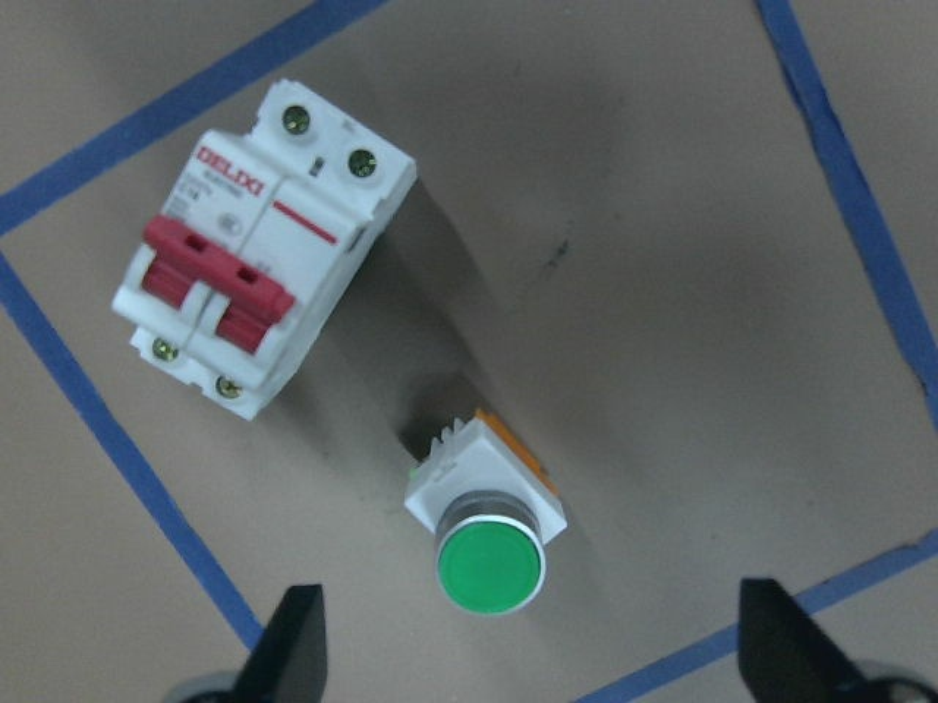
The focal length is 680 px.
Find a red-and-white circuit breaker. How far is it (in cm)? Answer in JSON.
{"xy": [257, 242], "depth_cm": 13.8}
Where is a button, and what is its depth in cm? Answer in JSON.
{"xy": [487, 519], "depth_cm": 16.5}
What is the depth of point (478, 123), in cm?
19.7
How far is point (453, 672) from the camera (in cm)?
23.6
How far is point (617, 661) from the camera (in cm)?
23.5
